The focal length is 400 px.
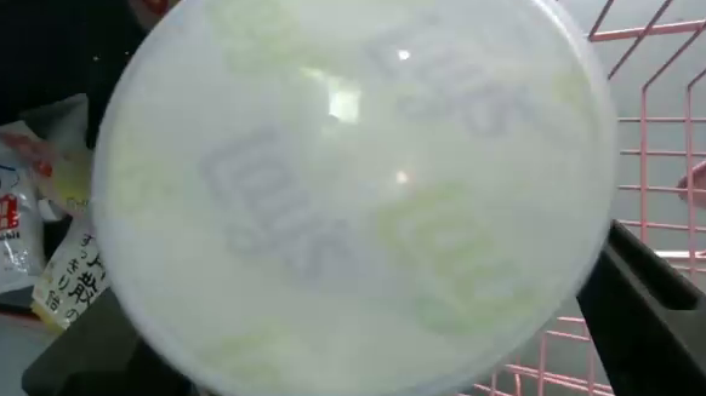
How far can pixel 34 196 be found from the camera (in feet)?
1.632

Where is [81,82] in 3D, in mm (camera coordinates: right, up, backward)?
(-350, 149, -519)

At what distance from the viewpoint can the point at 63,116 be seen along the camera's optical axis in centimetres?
54.8

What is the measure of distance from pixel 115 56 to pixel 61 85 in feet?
0.459

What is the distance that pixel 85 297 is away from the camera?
43.5cm

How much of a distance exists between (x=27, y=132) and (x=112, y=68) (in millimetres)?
150

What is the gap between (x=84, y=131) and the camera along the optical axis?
0.550 m

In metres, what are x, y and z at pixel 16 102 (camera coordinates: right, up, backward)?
(-0.498, 0.142, -0.595)

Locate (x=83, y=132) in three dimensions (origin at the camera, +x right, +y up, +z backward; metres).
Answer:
(-0.370, 0.090, -0.549)

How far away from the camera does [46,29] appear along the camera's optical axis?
0.428 meters

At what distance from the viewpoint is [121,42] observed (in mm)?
432

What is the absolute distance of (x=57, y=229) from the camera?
1.655 ft

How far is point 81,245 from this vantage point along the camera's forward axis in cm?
45.8

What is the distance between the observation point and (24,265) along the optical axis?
486mm
